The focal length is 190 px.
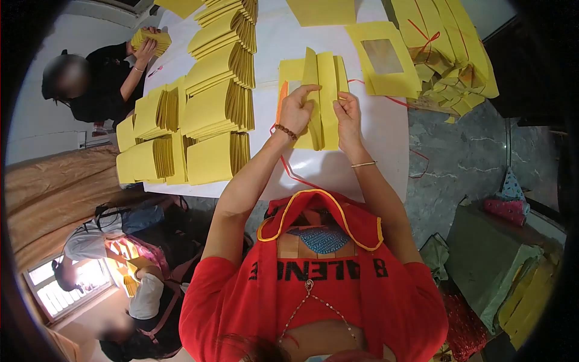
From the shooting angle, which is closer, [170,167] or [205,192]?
[170,167]

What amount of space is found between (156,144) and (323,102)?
45.9cm

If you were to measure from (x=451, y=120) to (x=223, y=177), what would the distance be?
1608 millimetres

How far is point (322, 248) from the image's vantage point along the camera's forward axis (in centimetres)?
22.9

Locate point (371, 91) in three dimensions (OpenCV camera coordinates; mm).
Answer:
(198, -222, 376)

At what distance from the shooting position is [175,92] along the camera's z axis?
42.8 centimetres

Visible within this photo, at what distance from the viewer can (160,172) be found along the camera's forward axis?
0.438 meters

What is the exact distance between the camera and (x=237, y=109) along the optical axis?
40.8cm

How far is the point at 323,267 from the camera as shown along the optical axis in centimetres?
20.6

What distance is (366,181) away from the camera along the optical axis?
353mm

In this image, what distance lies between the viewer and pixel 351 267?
0.201m

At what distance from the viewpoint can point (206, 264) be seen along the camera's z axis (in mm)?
234

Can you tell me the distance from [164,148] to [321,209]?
46.6cm

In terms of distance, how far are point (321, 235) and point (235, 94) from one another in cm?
37.4

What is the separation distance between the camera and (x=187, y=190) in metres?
0.566

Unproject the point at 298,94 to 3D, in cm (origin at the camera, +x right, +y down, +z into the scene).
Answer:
(1.7, -17.2, 32.8)

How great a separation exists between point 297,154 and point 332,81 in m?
0.196

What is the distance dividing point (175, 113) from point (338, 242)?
535 millimetres

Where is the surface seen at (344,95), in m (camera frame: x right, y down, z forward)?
(0.117, -0.187, 0.352)
